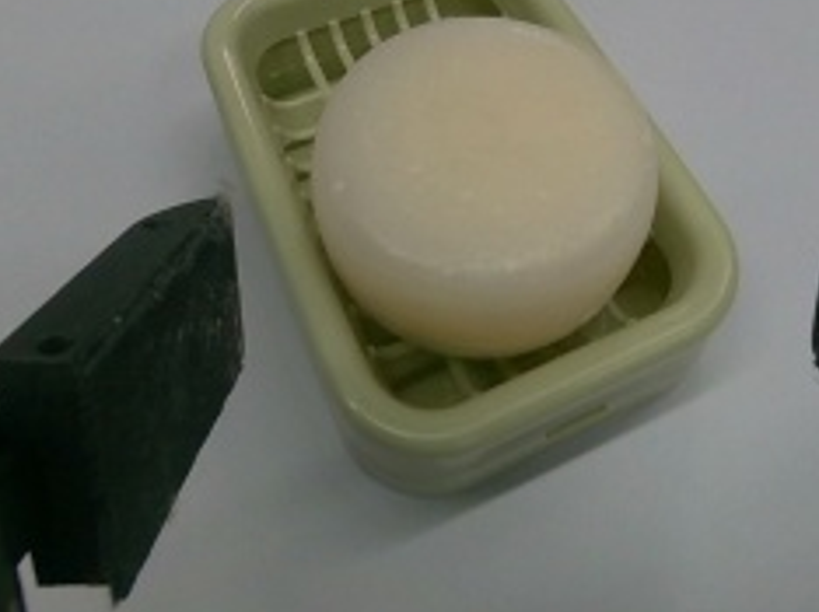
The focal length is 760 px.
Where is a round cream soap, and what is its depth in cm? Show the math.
Position in the image: (488, 162)
Edge pixels: (313, 187), (656, 187)
Span in the image = 656 - 313 = 343 px
True span: about 6.4 cm
Depth = focal length * true span / span in the image = 760 * 6.4 / 343 = 14.2 cm
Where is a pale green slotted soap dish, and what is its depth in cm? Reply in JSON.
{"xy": [446, 417], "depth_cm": 13.3}
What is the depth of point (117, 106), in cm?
20.7
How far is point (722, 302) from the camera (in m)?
0.146
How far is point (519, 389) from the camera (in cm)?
13.6
